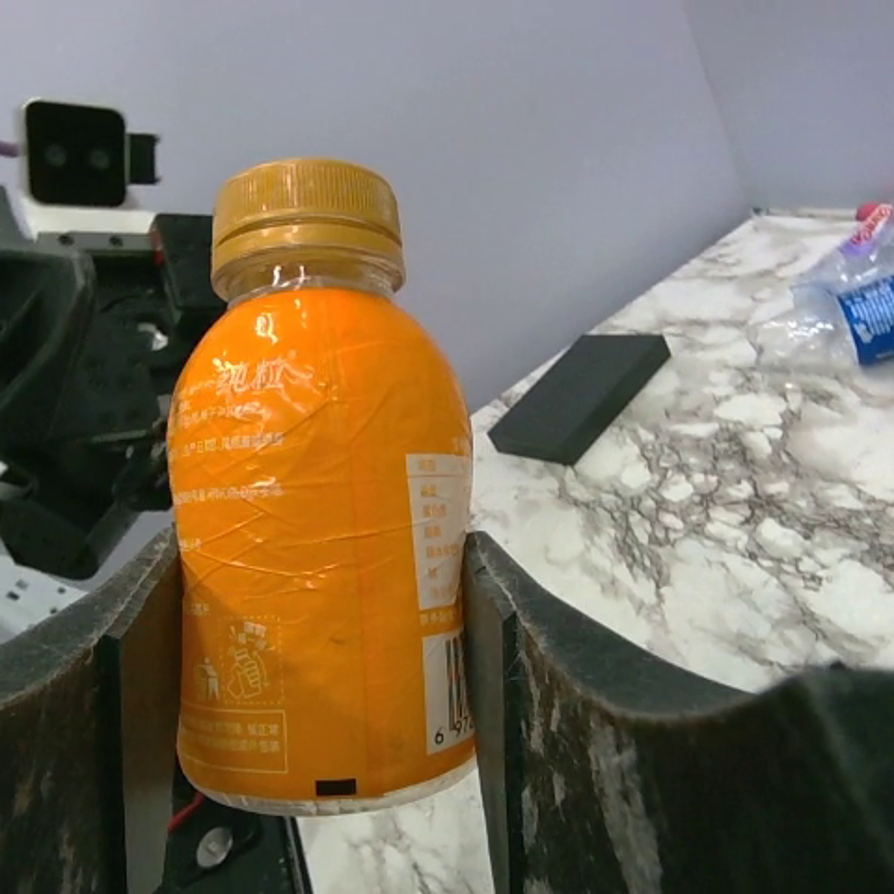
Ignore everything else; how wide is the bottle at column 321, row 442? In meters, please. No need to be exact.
0.05
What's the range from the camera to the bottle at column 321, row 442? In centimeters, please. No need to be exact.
12
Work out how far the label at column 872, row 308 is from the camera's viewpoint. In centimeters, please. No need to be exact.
51
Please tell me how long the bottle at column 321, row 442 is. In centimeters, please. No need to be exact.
11
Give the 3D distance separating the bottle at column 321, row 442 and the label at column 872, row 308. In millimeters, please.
541
